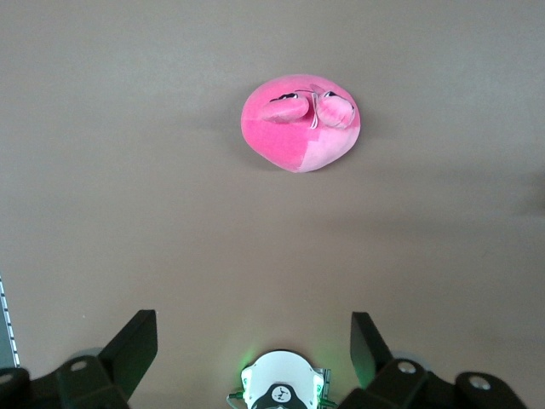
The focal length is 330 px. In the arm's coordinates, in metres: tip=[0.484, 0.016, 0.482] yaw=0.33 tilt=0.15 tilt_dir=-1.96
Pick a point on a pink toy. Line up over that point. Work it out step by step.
Pink toy: at (300, 133)
Going straight down, the gripper lands at: (294, 192)
Error right in the picture ≈ 0.015 m
Error up in the picture ≈ 0.103 m
Picture right, in the arm's axes = (cos(yaw), sin(yaw)) = (cos(0.33), sin(0.33)) = (0.946, 0.324)
Picture up, in the arm's axes = (-sin(yaw), cos(yaw)) = (-0.324, 0.946)
Move = error right × picture right + error up × picture up = 0.015 × (0.946, 0.324) + 0.103 × (-0.324, 0.946) = (-0.019, 0.102) m
New position = tip + move = (0.484, 0.016) + (-0.019, 0.102) = (0.465, 0.118) m
Distance to move = √((-0.019)² + 0.102²) = 0.104 m
Lined up to begin with (within 0.02 m)? 0.104 ≥ 0.02, so no
